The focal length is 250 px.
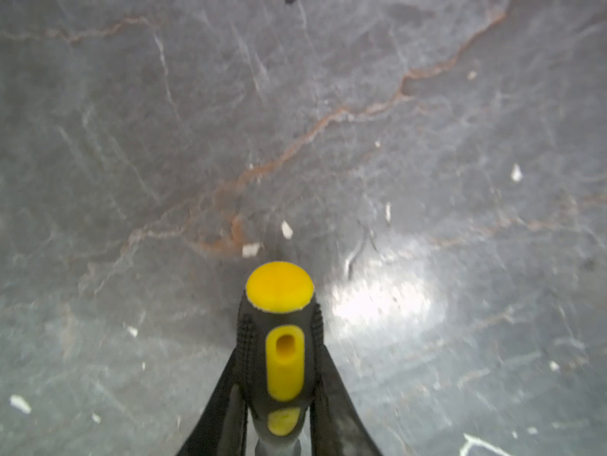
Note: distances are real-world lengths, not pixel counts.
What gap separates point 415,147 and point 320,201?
0.031m

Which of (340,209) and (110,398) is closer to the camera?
(340,209)

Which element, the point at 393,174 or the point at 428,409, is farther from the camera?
the point at 428,409

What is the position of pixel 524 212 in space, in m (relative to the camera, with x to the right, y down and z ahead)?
(0.068, -0.005, 0.086)

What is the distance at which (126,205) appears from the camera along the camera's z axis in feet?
0.253

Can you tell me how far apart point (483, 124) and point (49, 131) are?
4.98 inches

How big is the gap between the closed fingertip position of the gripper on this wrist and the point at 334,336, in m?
0.023

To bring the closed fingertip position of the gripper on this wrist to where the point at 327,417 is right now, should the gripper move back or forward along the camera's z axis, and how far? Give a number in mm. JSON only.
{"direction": "back", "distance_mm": 36}

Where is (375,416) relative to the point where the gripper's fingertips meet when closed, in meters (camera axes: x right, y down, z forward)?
(0.039, 0.027, 0.018)

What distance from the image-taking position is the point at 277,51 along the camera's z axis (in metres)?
0.066

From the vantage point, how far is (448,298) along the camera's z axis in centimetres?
9.5

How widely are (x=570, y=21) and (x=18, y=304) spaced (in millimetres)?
190

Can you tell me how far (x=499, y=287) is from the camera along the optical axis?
0.310 ft

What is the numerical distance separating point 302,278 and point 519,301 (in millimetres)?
81

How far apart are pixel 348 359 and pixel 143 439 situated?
10.1 cm

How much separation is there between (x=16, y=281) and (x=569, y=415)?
8.71 inches

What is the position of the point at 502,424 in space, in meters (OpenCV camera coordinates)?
(0.082, 0.077, 0.118)

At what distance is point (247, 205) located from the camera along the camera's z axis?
0.261 ft

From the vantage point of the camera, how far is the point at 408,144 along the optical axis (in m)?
0.076

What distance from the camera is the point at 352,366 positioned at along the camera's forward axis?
103 mm

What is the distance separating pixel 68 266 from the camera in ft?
0.273

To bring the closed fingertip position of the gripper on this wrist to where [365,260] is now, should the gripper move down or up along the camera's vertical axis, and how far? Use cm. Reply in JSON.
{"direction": "up", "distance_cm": 3.8}

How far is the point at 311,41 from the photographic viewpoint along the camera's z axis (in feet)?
0.216

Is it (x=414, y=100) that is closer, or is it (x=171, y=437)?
(x=414, y=100)

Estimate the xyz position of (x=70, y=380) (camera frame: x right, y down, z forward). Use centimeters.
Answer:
(-9.8, 6.0, 10.1)
